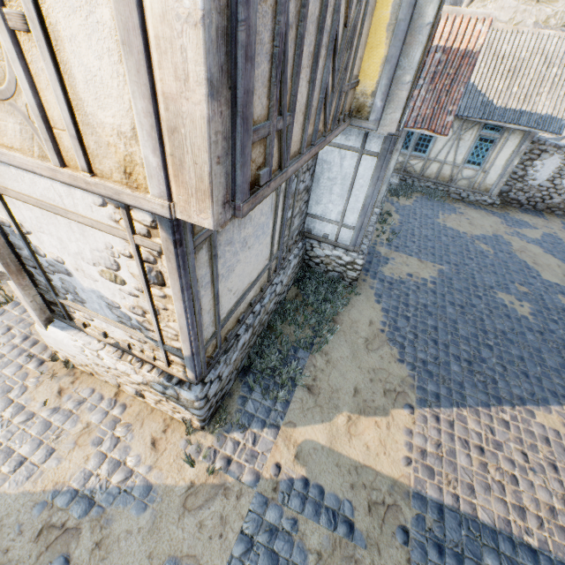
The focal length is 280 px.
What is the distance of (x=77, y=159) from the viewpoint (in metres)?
2.17

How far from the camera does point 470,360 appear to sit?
6562mm

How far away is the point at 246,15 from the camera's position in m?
1.51

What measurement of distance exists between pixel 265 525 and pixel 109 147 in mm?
4883

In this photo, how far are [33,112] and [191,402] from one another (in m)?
3.74

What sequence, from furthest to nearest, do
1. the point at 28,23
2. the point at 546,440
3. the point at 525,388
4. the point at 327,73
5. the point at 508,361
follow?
the point at 508,361, the point at 525,388, the point at 546,440, the point at 327,73, the point at 28,23

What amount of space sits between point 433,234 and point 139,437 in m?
11.3

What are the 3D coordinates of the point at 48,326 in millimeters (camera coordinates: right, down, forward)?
(-3975, 744, 4809)

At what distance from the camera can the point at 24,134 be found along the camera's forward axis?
2.29 meters

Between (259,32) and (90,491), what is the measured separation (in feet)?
18.6

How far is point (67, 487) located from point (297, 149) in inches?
217

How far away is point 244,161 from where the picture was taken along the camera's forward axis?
2.02m

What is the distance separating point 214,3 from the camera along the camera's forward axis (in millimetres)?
1377

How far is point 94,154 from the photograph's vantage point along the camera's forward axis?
2.12 metres

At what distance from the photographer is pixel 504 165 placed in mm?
12852

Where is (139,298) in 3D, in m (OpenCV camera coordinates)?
(-1.79, 0.20, 3.52)

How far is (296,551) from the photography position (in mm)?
3795

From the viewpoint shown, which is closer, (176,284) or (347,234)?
(176,284)

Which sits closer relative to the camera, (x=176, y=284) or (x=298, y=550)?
(x=176, y=284)

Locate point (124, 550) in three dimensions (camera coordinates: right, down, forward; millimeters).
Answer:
(-2027, 3427, 3613)

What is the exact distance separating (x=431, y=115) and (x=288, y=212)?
7.01 metres

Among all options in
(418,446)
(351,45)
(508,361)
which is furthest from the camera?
(508,361)

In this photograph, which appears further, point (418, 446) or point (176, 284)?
point (418, 446)
